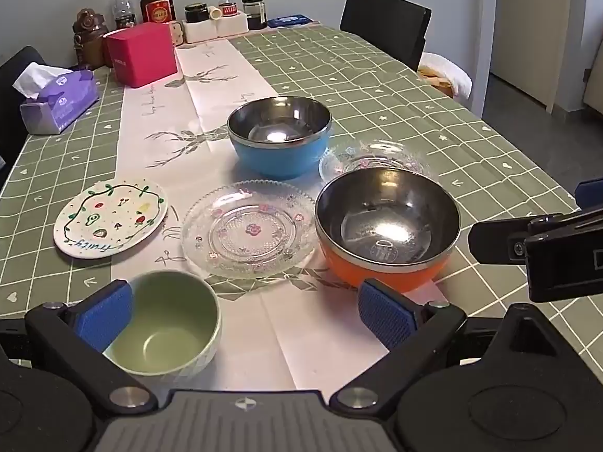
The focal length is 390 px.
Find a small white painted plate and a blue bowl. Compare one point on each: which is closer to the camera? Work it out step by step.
Small white painted plate: pixel (111, 216), depth: about 45.4 cm
Blue bowl: pixel (276, 122), depth: about 50.2 cm
Compare the depths: 45.4 < 50.2
Closer: small white painted plate
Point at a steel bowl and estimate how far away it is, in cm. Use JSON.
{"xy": [388, 226], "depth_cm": 33.9}
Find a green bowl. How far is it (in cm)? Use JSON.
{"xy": [169, 338], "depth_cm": 30.7}
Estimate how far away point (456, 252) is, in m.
0.348
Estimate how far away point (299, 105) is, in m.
0.503
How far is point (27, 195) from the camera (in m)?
0.527
